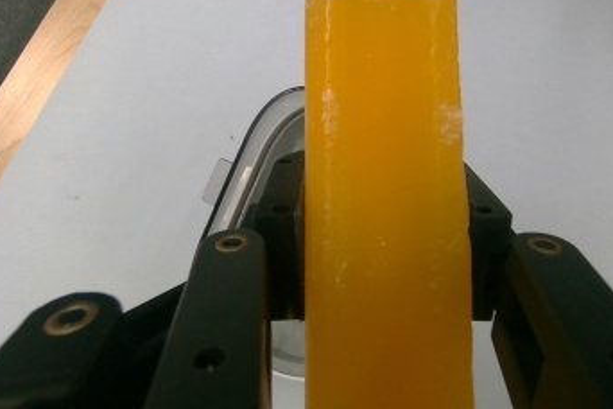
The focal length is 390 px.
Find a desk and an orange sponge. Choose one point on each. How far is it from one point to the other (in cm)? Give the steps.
Desk: at (33, 87), depth: about 28.2 cm
Orange sponge: at (384, 212), depth: about 7.8 cm
Difference in the image plane: about 24.8 cm
Depth difference = 28.2 - 7.8 = 20.4 cm
Straight-line distance = sqrt(difference in the image plane^2 + depth difference^2) = sqrt(24.8^2 + 20.4^2) = 32.1 cm
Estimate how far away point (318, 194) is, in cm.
7.9
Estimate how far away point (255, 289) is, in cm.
6.3
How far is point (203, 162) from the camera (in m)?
0.238
